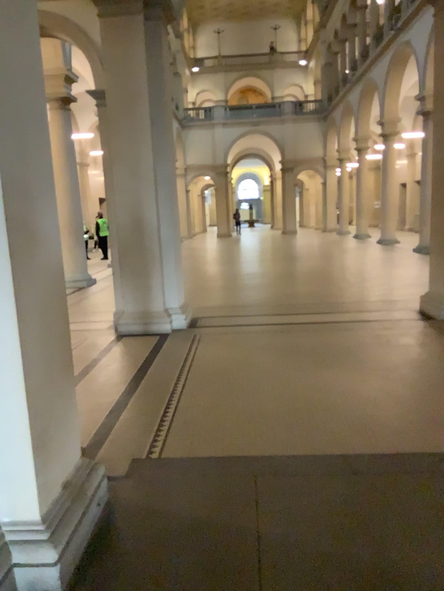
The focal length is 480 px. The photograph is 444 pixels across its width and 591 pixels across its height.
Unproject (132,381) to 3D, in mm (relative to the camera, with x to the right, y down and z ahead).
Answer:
(-823, 849, 4457)

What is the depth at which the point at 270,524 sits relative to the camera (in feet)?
7.80

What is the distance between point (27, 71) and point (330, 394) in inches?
124

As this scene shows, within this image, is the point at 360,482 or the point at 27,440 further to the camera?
the point at 360,482

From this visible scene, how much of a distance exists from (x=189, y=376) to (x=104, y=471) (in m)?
1.69

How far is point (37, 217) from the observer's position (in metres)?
2.06

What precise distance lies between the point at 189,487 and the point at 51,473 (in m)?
0.87

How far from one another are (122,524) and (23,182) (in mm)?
1723

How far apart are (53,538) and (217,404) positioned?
6.26 feet

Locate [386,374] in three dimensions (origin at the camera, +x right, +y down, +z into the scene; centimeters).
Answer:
(149, 77, 437)

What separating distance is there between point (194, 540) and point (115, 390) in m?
2.12

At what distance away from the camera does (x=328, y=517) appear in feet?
7.92

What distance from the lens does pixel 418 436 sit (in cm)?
319

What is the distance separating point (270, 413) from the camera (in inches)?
144

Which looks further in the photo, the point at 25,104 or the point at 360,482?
the point at 360,482

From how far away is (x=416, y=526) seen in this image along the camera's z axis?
7.59 ft

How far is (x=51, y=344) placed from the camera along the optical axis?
224 cm

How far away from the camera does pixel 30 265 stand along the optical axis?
203 centimetres

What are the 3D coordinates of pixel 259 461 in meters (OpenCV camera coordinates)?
(0.23, 1.06, 2.96)

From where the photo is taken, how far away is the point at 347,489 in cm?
264
